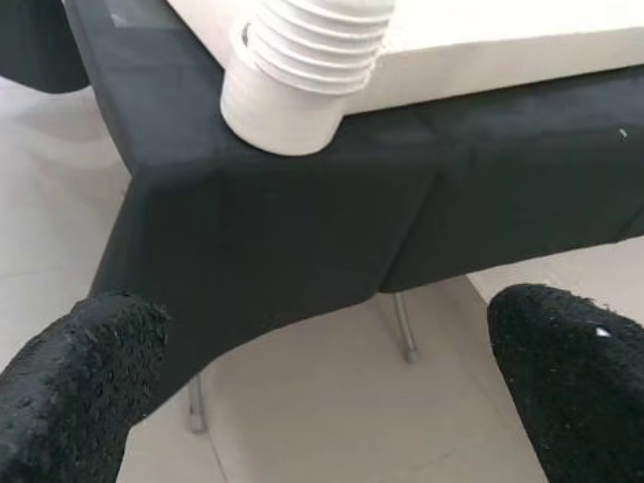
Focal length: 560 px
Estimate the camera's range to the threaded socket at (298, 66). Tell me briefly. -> Somewhere near 231 mm.
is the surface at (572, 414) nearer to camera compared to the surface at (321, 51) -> Yes.
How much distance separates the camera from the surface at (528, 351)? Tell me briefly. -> It's roughly 89 mm from the lens.
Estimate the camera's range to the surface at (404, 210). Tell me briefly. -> Roughly 349 mm.
